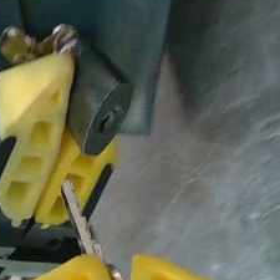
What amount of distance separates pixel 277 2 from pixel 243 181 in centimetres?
7.8

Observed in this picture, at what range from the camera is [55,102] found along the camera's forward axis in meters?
0.182

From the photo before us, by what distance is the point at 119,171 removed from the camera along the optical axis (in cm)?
37.2

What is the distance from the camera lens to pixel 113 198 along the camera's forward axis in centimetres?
37.9

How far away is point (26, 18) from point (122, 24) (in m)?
0.039

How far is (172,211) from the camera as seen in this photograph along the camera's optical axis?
28.1cm

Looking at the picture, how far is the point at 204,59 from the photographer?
259 millimetres

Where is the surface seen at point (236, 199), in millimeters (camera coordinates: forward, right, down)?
(221, 43, 26)

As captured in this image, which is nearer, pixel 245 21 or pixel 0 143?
pixel 0 143

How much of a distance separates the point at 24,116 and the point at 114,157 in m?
0.046

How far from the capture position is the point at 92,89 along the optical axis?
17.4 cm

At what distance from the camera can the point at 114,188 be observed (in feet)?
1.239

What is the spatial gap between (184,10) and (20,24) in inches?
4.84

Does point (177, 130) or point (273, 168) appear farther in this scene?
point (177, 130)

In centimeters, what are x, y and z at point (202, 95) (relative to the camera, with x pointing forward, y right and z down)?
(25.9, 3.3, -2.4)

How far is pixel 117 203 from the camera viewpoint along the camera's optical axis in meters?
0.368

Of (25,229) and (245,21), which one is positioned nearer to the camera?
(25,229)
